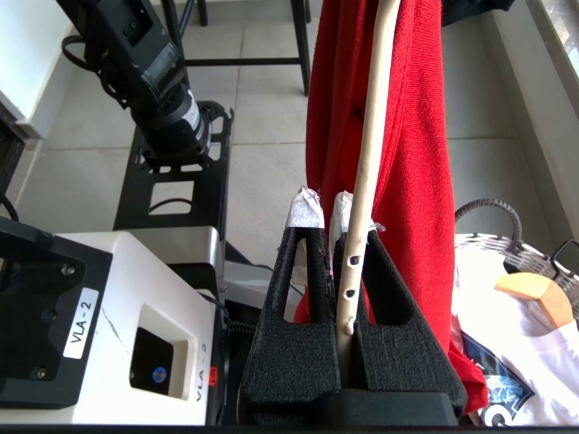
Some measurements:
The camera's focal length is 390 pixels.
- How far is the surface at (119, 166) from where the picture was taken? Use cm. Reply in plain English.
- Somewhere near 122.2 cm.
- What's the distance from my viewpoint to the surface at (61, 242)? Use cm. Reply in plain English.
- Roughly 24.3 cm from the viewpoint.
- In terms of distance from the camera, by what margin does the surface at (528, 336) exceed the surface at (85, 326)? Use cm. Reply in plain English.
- 35.4 cm, approximately.
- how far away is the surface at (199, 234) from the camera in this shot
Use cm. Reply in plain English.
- Looks like 52.2 cm.
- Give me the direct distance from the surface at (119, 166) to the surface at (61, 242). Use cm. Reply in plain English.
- ~106.9 cm
